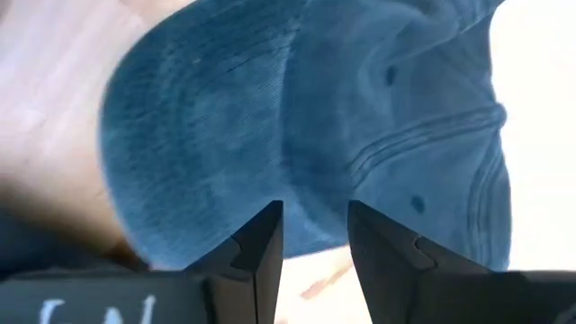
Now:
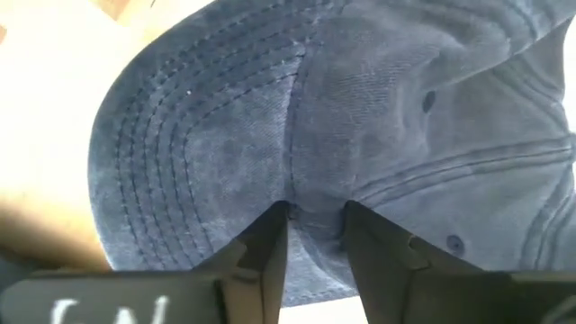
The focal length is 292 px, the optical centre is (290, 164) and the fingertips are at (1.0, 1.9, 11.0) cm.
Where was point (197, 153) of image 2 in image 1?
[202, 114]
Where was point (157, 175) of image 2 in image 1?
[164, 135]
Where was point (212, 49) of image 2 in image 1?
[218, 25]
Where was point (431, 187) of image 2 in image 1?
[398, 155]
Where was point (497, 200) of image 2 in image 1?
[446, 162]
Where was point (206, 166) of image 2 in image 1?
[210, 127]
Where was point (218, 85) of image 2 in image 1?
[223, 55]
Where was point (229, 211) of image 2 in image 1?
[231, 167]
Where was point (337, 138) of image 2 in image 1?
[326, 101]
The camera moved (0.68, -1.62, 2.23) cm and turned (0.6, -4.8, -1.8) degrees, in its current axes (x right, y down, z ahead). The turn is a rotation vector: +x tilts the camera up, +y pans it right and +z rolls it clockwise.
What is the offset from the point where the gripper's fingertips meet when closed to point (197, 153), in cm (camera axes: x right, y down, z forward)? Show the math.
Match in image 1: (202, 114)
Lens distortion: small
With the camera's turn undone = (202, 114) rotated by (-0.6, 4.8, 1.8) degrees = (230, 116)
Shift in y = 116 - 153 = -37 px
Pixels from centre = 116 - 164 = -48 px
Depth = (focal length * move down - pixels from centre * move ahead) / shift = (292 * (-1.62) - (-48) * 2.23) / (-37) = (-473.04 - (-107.04)) / (-37) = -366 / (-37) = 9.9 cm
Right of the camera = (x - centre x) * depth / focal length = (197 - 290) * 9.9 / 292 = -3.2 cm
Down from the camera = (y - centre y) * depth / focal length = (153 - 164) * 9.9 / 292 = -0.4 cm
From the fingertips = (right, down, depth) - fingertips = (-3.2, -0.4, 9.9) - (1.0, 1.9, 11.0) = (-4.2, -2.3, -1.1) cm
Is that point where the fingertips would close? no
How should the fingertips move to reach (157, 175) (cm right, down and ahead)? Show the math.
Match in image 1: (164, 135)
Lens distortion: small
With the camera's turn undone = (164, 135) rotated by (-0.6, 4.8, 1.8) degrees = (193, 136)
Shift in y = 136 - 175 = -39 px
Pixels from centre = 136 - 164 = -28 px
Depth = (focal length * move down - pixels from centre * move ahead) / shift = (292 * (-1.62) - (-28) * 2.23) / (-39) = (-473.04 - (-62.44)) / (-39) = -410.6 / (-39) = 10.5 cm
Right of the camera = (x - centre x) * depth / focal length = (157 - 290) * 10.5 / 292 = -4.8 cm
Down from the camera = (y - centre y) * depth / focal length = (175 - 164) * 10.5 / 292 = 0.4 cm
From the fingertips = (right, down, depth) - fingertips = (-4.8, 0.4, 10.5) - (1.0, 1.9, 11.0) = (-5.8, -1.5, -0.5) cm
Is that point where the fingertips would close? no
